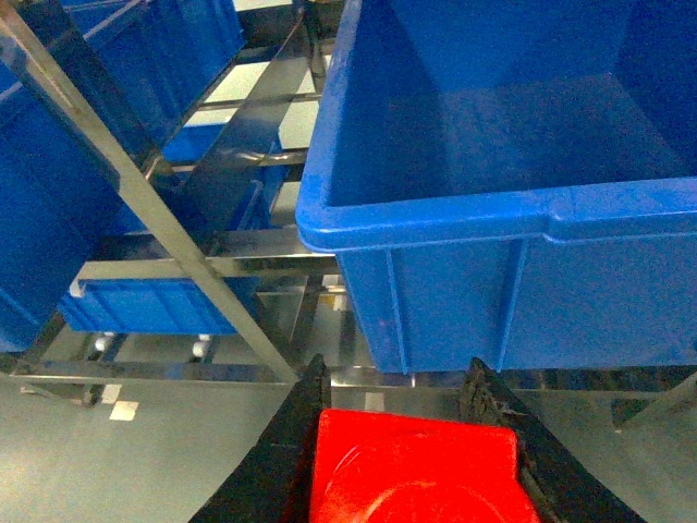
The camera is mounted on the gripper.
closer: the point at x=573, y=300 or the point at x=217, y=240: point at x=573, y=300
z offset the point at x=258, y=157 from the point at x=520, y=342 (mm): 393
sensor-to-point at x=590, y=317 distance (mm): 252
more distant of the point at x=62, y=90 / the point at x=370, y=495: point at x=62, y=90
